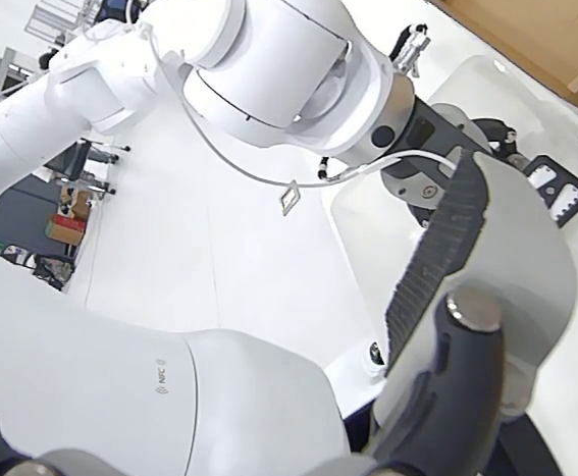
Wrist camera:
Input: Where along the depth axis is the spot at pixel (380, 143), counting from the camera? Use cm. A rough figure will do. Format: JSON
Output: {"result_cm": 32}
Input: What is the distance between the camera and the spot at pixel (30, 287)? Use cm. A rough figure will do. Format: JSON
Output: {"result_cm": 49}
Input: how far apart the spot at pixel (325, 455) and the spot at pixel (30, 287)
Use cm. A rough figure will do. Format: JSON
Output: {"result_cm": 36}
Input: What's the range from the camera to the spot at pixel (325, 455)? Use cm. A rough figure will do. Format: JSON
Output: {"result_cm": 55}
